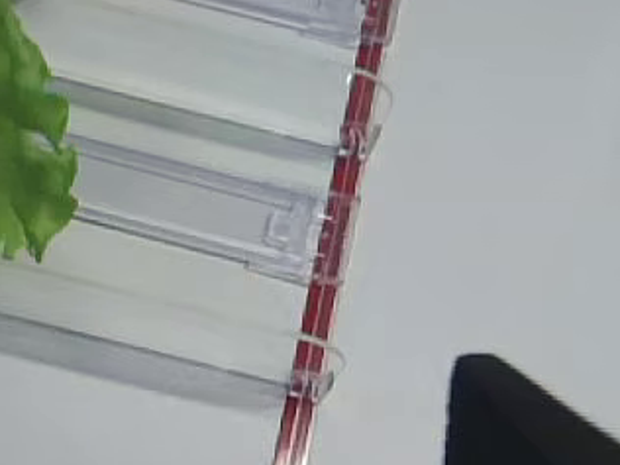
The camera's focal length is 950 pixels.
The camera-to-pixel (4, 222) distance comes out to 30cm.
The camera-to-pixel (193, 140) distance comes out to 38cm.
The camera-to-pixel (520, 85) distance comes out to 43cm.
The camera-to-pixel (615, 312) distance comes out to 39cm.
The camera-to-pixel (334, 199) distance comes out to 39cm.
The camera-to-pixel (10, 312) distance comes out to 34cm.
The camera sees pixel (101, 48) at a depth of 39cm.
